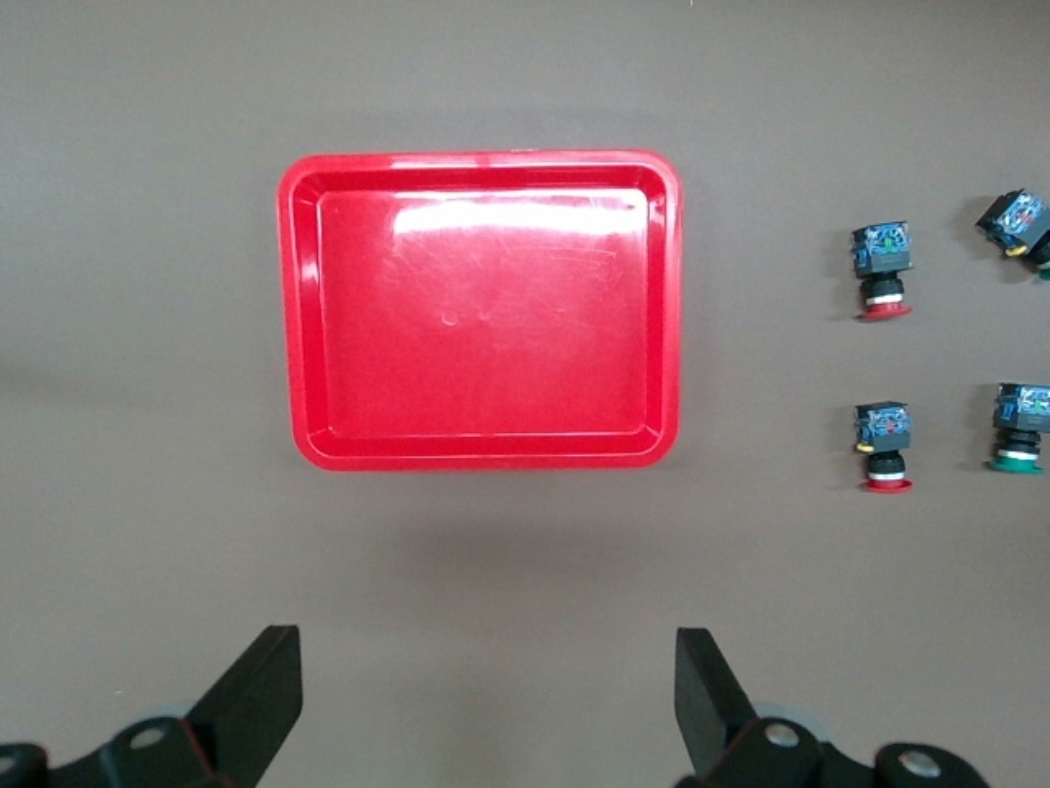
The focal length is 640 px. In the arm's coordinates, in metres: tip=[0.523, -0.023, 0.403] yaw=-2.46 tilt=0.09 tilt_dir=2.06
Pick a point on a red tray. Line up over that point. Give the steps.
Red tray: at (479, 311)
Spot straight below the gripper: (526, 388)
Gap right in the picture ≈ -0.041 m
Gap up in the picture ≈ 0.070 m
Picture right, in the arm's axes = (cos(yaw), sin(yaw)) = (cos(-2.46), sin(-2.46)) = (-0.777, -0.630)
Picture up, in the arm's axes = (-sin(yaw), cos(yaw)) = (0.630, -0.777)
Move = gap right × picture right + gap up × picture up = -0.041 × (-0.777, -0.630) + 0.070 × (0.630, -0.777) = (0.076, -0.029) m
Target = tip + move = (0.523, -0.023) + (0.076, -0.029) = (0.599, -0.052) m
Length of the move = √(0.076² + (-0.029)²) = 0.081 m
Lined up to begin with (within 0.02 m)? 0.081 ≥ 0.02, so no
